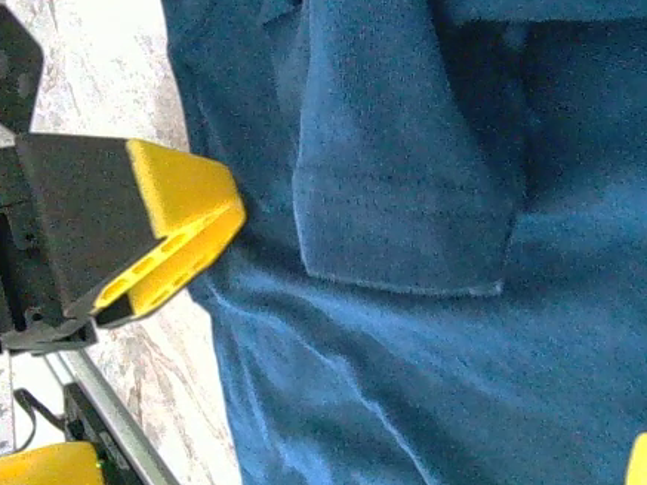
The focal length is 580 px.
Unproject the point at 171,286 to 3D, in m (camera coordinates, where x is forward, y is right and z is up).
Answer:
(0.248, -0.064, -0.018)

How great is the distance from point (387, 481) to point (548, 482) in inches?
2.48

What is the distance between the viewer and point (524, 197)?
0.479 feet

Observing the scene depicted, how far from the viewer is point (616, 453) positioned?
143mm

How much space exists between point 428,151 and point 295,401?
0.155 m

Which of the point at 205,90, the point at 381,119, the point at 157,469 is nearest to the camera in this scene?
the point at 381,119

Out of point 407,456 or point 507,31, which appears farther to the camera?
point 407,456

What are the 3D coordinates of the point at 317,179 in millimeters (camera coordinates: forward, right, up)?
(135, -1, 15)

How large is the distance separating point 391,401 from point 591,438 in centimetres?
7.1

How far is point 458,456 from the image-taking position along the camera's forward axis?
0.591 ft

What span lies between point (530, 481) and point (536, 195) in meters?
0.083

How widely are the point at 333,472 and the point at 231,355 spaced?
8.9cm

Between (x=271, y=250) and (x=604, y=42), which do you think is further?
(x=271, y=250)

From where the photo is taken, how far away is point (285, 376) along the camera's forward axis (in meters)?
0.255

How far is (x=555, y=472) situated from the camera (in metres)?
0.157

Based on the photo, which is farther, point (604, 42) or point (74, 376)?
point (74, 376)

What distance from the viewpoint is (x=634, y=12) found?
0.115 meters

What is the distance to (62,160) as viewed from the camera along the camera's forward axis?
0.188m

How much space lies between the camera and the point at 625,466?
0.142 metres

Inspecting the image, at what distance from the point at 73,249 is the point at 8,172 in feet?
0.112

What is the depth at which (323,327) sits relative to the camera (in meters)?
0.224

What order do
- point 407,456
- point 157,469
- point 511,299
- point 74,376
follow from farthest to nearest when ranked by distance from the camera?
point 74,376 > point 157,469 > point 407,456 > point 511,299

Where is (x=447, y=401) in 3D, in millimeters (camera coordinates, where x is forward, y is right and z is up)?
(184, 40, -52)
